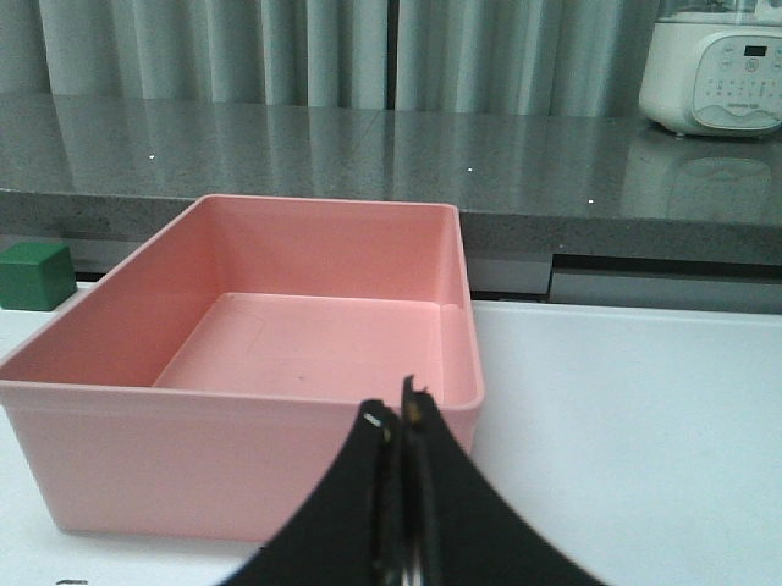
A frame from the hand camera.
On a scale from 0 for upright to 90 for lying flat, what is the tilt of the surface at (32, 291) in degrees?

1 degree

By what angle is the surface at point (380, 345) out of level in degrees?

1 degree

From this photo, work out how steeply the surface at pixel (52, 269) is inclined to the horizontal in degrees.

88 degrees

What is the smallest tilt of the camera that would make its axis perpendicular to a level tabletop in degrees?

64 degrees

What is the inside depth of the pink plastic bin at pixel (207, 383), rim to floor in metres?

0.098 metres

